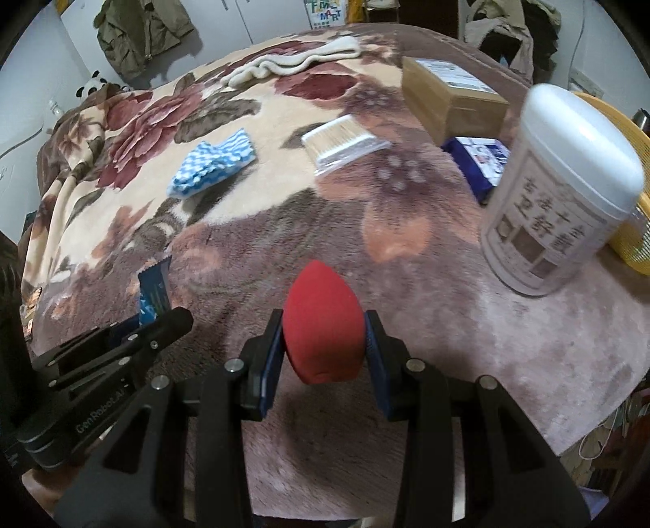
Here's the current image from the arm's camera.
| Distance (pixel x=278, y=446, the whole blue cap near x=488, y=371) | Not found. |
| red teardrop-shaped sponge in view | Yes. |
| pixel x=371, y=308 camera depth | 6.9 inches. |
